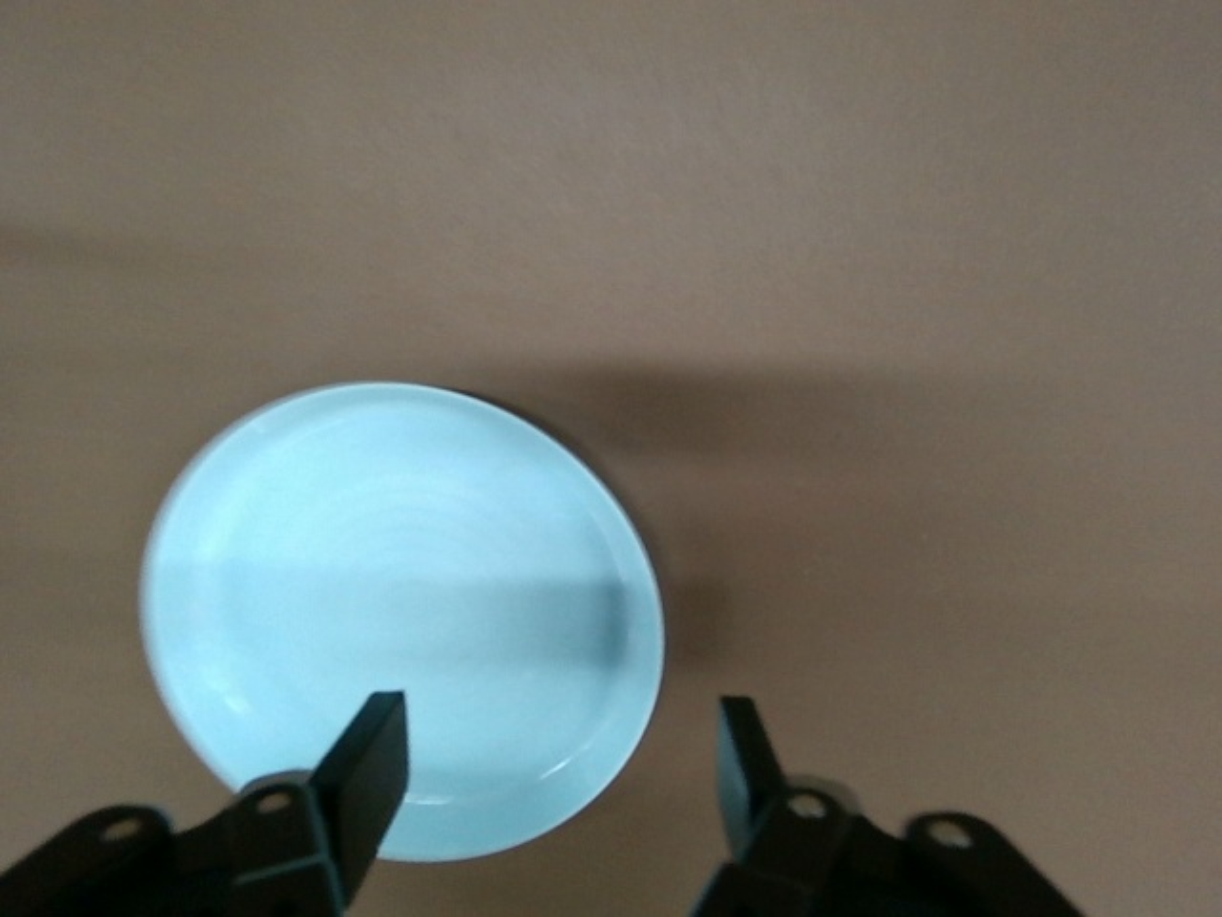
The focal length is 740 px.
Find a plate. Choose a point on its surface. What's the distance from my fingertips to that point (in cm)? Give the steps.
Where the fingertips would meet: pixel (567, 730), depth ~ 16.4 cm
Plate: pixel (375, 535), depth ~ 27.2 cm
Ahead = object depth - fingertip depth = 27.2 - 16.4 = 10.8 cm
Right of the fingertips ~ -7.8 cm
Down from the fingertips ~ -3.2 cm
Straight-line distance = sqrt(ahead**2 + right**2 + down**2) = sqrt(10.8**2 + (-7.8)**2 + (-3.2)**2) = 13.7 cm
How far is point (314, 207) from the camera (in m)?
0.246
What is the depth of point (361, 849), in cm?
13.0
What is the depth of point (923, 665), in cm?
27.6
